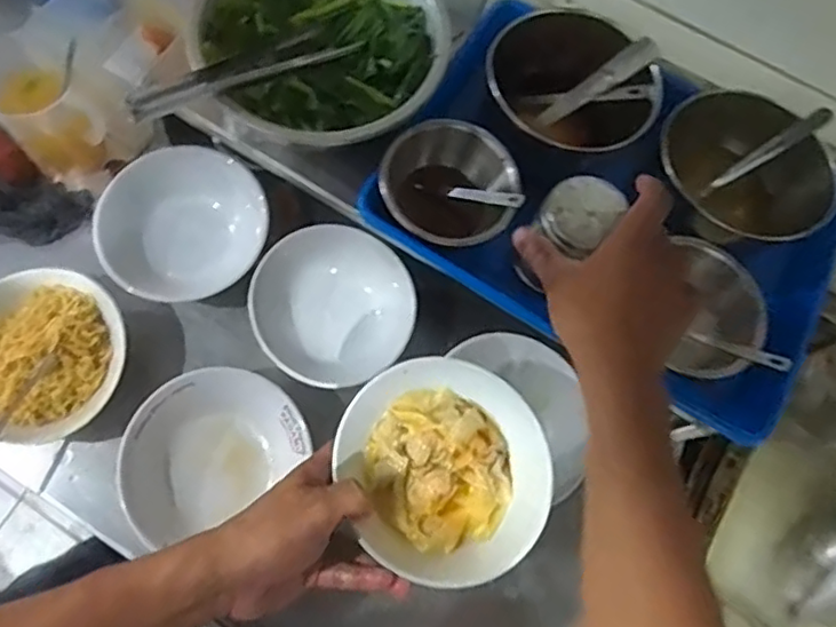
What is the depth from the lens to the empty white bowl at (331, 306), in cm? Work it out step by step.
Edges: (246, 306), (417, 306)
True size parallel to the image plane ~ 16.4 cm
Size in pixels = 417 - 246 = 171 px
Focal length ~ 680 px
Distance = focal length * true size / size in pixels = 680 * 16.4 / 171 = 65.2 cm
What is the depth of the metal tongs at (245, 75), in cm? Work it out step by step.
Edges: (132, 117), (364, 41)
True size parallel to the image plane ~ 20.3 cm
Size in pixels = sqrt((364 - 132)**2 + (117 - 41)**2) = 244 px
Distance = focal length * true size / size in pixels = 680 * 20.3 / 244 = 56.6 cm
